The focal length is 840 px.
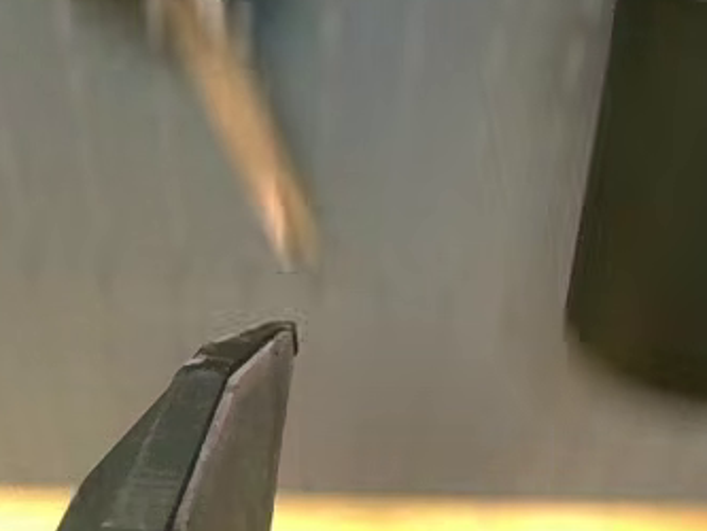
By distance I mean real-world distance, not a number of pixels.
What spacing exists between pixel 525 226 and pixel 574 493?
0.521ft

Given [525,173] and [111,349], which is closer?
[525,173]

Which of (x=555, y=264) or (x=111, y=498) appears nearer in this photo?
(x=111, y=498)

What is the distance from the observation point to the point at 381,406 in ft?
1.13

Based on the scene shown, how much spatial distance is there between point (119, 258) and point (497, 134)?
13.4 cm

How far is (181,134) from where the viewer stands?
0.873 feet

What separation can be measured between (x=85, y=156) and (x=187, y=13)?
0.08 m

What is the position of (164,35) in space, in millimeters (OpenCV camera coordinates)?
(-52, -64, 246)

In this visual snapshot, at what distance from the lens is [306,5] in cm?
23.9

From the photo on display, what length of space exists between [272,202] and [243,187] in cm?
2.6

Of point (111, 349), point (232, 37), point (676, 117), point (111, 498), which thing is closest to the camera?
point (111, 498)

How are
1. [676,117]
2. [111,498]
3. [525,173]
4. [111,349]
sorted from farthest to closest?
[111,349] > [525,173] > [676,117] > [111,498]

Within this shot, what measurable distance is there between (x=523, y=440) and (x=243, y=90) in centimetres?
20.7

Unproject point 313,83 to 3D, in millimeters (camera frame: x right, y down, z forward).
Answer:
(-11, -53, 254)

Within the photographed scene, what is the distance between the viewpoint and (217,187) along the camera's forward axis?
0.28 metres

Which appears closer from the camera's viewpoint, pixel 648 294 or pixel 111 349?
pixel 648 294

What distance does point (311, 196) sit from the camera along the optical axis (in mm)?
279

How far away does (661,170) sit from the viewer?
163 millimetres

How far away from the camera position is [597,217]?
18.6cm

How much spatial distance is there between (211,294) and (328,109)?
3.38 inches

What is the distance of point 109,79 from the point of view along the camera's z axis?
25.6 cm

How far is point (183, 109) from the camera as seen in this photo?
261 millimetres

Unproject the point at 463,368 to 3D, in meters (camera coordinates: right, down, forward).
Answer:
(0.044, 0.041, 0.330)
